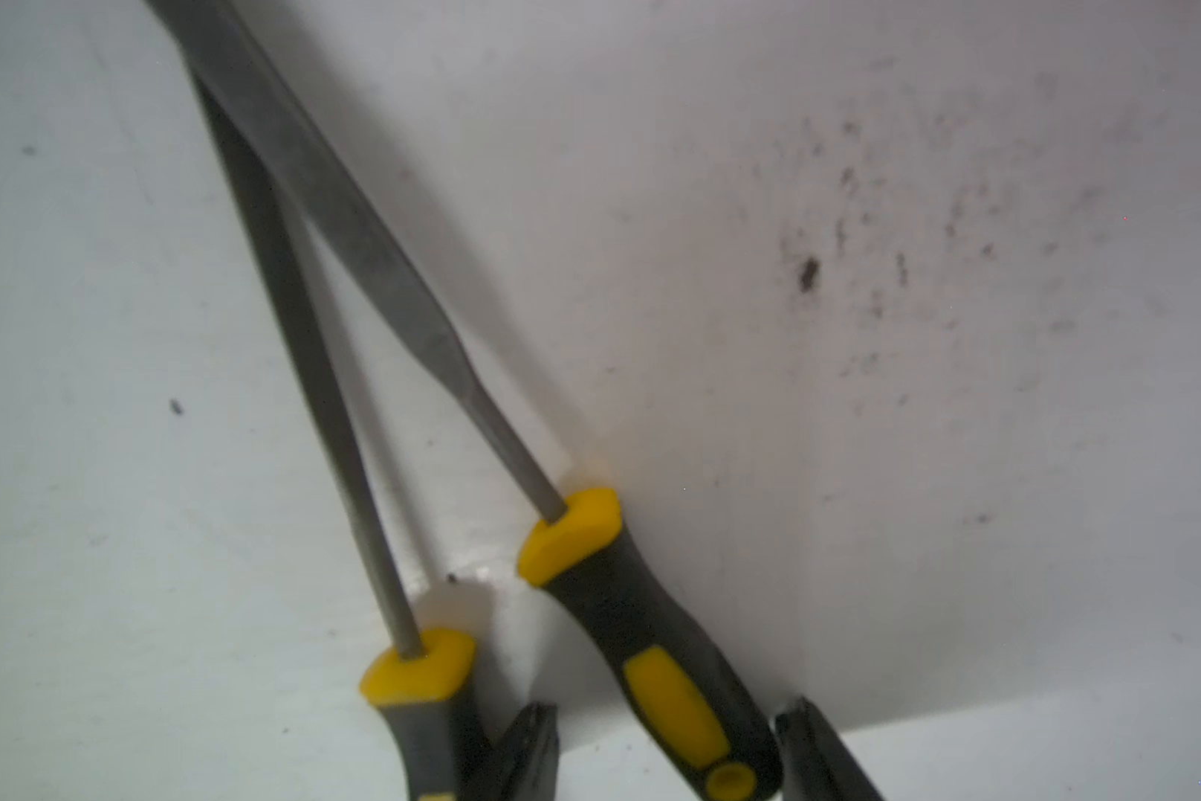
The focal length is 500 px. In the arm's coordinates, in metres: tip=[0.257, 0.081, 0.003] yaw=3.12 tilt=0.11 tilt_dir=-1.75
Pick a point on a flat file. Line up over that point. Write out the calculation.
Flat file: at (652, 657)
Where the gripper would land: (659, 729)
Offset right in the picture ≈ -0.001 m
Offset up in the picture ≈ 0.022 m
Picture right, in the arm's axes = (cos(yaw), sin(yaw)) = (cos(3.12), sin(3.12)) = (-1.000, 0.022)
Picture up, in the arm's axes = (-sin(yaw), cos(yaw)) = (-0.022, -1.000)
Move = offset right × picture right + offset up × picture up = -0.001 × (-1.000, 0.022) + 0.022 × (-0.022, -1.000) = (0.001, -0.022) m
Goal = tip + move = (0.257, 0.081) + (0.001, -0.022) = (0.258, 0.059) m
Distance to move = √(0.001² + (-0.022)²) = 0.022 m
Lined up to begin with (within 0.02 m)? 0.022 ≥ 0.02, so no
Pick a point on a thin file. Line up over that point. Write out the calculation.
Thin file: at (421, 696)
Where the gripper would land: (659, 729)
Offset right in the picture ≈ -0.038 m
Offset up in the picture ≈ 0.018 m
Picture right, in the arm's axes = (cos(yaw), sin(yaw)) = (cos(3.12), sin(3.12)) = (-1.000, 0.022)
Picture up, in the arm's axes = (-sin(yaw), cos(yaw)) = (-0.022, -1.000)
Move = offset right × picture right + offset up × picture up = -0.038 × (-1.000, 0.022) + 0.018 × (-0.022, -1.000) = (0.038, -0.019) m
Goal = tip + move = (0.257, 0.081) + (0.038, -0.019) = (0.295, 0.062) m
Distance to move = √(0.038² + (-0.019)²) = 0.042 m
Lined up to begin with (within 0.02 m)? 0.042 ≥ 0.02, so no
